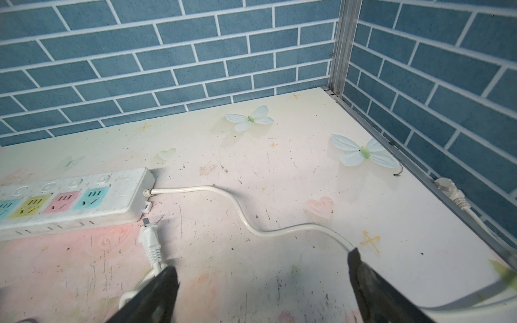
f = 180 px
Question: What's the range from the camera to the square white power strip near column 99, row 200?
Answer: 25.1 centimeters

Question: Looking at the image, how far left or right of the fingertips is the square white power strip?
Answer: 22.5 centimeters left

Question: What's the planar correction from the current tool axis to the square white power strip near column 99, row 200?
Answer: 22.5 centimeters left and 6.2 centimeters down

